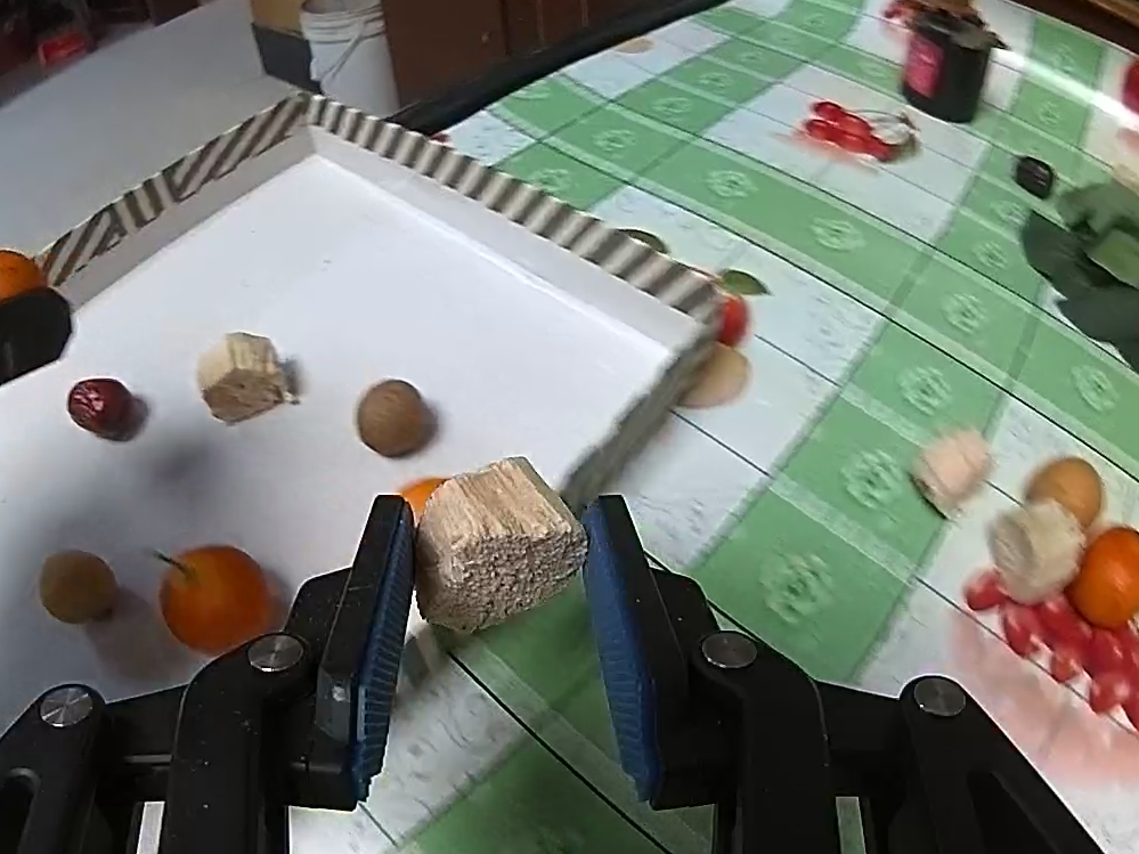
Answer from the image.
Sweeping the brown round fruit at (x=395, y=423) closer to the tan round fruit at (x=1065, y=479): fingers go on which side of the brown round fruit at (x=395, y=423), left or right, in the camera view?
A. left B. right
A

Which would be the incorrect pick if the instruction was 'take the one on the left in this view', the tan round fruit at (x=1065, y=479) or the brown round fruit at (x=395, y=423)?
A. the brown round fruit B. the tan round fruit
B

